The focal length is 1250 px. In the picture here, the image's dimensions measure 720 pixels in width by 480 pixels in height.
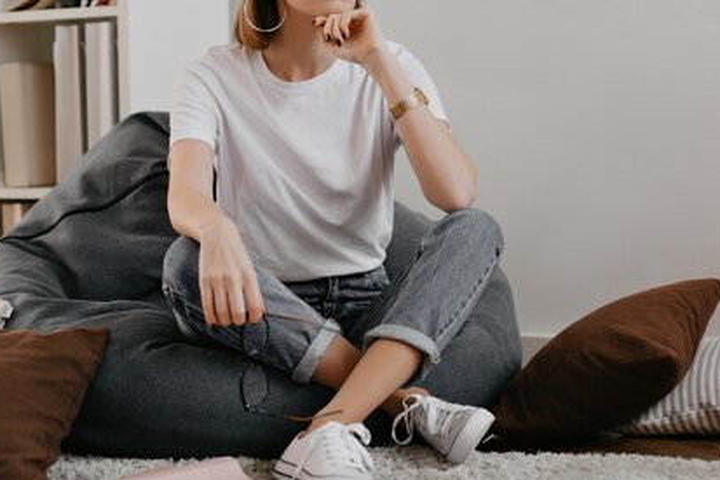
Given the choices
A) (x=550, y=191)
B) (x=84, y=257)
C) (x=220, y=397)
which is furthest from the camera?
(x=550, y=191)

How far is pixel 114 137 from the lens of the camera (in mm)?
2713

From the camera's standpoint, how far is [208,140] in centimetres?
212

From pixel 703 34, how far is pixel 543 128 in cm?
44

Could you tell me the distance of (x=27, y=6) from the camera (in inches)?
126

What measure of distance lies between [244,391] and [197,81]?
0.55 metres

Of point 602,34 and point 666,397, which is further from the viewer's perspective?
point 602,34

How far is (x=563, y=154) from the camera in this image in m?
3.02

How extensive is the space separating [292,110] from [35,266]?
70cm

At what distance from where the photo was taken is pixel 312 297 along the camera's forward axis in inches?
86.2

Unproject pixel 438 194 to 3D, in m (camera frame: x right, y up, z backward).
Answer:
(0.13, 0.08, -2.11)

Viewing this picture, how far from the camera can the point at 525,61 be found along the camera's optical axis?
3037 mm

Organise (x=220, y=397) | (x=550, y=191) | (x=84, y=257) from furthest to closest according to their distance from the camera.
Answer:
(x=550, y=191), (x=84, y=257), (x=220, y=397)

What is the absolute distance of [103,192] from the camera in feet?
8.60

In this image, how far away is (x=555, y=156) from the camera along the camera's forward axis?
119 inches

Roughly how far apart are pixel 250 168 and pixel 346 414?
1.62 ft

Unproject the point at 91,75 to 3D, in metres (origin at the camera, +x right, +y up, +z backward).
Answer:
(-0.65, 0.40, -3.06)

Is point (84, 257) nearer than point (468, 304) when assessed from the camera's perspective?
No

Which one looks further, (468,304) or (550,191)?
(550,191)

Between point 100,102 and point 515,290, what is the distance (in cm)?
111

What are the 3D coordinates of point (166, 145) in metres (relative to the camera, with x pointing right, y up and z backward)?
(-0.41, 0.20, -2.65)

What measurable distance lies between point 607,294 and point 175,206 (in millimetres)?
1349

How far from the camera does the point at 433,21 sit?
3.12 m
